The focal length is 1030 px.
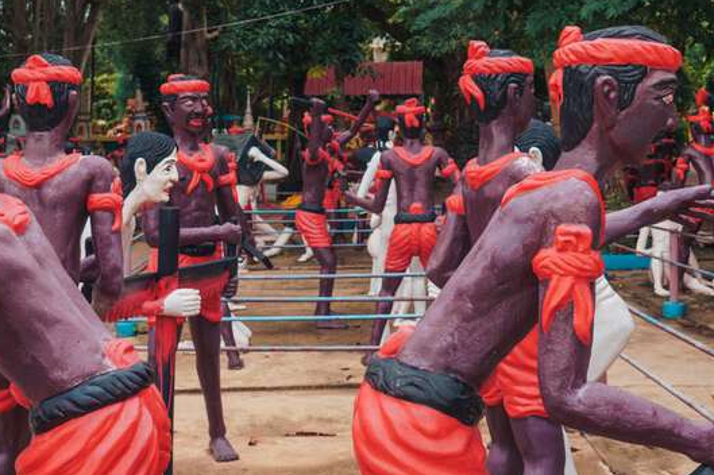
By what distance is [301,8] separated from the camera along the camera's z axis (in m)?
19.5

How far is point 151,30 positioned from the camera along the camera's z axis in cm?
2459

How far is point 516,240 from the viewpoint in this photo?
2.39 meters

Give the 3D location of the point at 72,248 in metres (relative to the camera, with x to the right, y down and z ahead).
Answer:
(-1.27, 0.05, 4.56)

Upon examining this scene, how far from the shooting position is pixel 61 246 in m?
4.46

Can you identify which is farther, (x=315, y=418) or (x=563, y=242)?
(x=315, y=418)

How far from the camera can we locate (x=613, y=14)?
10744mm

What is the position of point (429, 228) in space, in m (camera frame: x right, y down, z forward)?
(0.60, -0.08, 8.42)

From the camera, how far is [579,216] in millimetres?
2310

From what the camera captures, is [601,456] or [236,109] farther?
[236,109]

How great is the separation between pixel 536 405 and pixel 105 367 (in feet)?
6.02

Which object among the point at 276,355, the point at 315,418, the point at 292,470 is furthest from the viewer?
the point at 276,355

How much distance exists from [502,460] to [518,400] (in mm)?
321

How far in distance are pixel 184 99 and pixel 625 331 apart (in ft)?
10.9

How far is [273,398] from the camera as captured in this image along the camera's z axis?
7551 mm

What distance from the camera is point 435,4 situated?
49.3 feet

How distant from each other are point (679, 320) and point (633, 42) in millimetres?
8691

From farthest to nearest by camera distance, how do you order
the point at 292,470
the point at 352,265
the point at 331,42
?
the point at 331,42 → the point at 352,265 → the point at 292,470

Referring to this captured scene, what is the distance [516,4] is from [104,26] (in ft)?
57.6

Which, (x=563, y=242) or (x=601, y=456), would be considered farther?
(x=601, y=456)

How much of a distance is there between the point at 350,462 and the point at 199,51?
49.9ft

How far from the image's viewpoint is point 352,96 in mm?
25748

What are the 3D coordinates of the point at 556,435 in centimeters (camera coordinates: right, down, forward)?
(72, 71, 376)
